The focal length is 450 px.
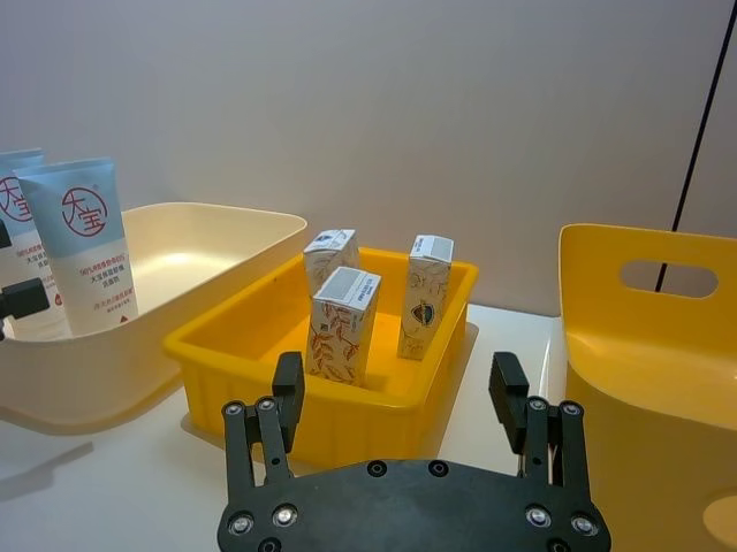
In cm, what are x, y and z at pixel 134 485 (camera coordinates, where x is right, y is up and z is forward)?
(-14.8, -13.1, 28.0)

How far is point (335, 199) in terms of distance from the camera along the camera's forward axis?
0.554 m

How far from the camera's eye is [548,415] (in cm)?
14.6

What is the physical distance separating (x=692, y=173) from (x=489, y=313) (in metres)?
0.235

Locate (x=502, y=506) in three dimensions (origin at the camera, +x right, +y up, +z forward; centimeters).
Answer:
(3.2, -5.5, 10.8)

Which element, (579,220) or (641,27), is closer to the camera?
(641,27)

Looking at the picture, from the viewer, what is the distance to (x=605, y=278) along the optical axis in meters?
0.433

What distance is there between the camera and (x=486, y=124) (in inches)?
18.19

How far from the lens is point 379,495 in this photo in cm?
11.2

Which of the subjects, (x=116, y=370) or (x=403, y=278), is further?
(x=403, y=278)

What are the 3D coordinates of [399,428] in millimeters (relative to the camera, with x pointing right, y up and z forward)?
(16, -86, 255)

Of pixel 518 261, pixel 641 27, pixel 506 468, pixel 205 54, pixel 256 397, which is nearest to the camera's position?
pixel 256 397

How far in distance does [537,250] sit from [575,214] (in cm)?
5.3

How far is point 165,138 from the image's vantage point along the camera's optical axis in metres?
0.616

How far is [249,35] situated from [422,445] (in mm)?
479

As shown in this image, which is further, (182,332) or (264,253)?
(264,253)

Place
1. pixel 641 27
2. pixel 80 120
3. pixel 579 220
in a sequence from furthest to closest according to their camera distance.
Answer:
pixel 80 120
pixel 579 220
pixel 641 27

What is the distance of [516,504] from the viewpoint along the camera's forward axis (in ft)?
0.355

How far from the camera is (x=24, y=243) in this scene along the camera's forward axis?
38.0 centimetres

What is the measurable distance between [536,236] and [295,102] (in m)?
0.313

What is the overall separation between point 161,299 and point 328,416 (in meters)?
0.349

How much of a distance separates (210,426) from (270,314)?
4.75 inches

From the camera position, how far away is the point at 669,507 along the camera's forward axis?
0.620 ft
